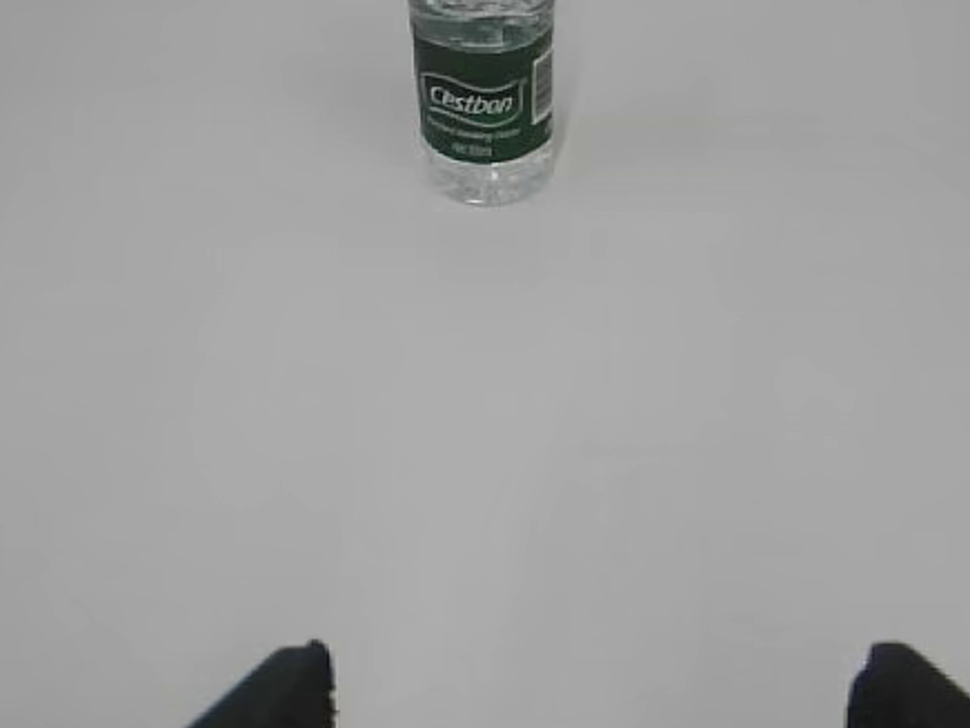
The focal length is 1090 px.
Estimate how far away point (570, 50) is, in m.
0.573
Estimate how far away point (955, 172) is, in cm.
52.5
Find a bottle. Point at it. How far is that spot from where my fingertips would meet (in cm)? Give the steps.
Where the fingertips would meet: at (584, 684), depth ~ 12.1 cm
Bottle: at (483, 81), depth ~ 44.3 cm
Forward = object depth - fingertip depth = 44.3 - 12.1 = 32.2 cm
Right of the fingertips ~ -4.4 cm
Down from the fingertips ~ -17.7 cm
Total distance = sqrt(forward**2 + right**2 + down**2) = sqrt(32.2**2 + (-4.4)**2 + (-17.7)**2) = 37.0 cm
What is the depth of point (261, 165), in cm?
50.7
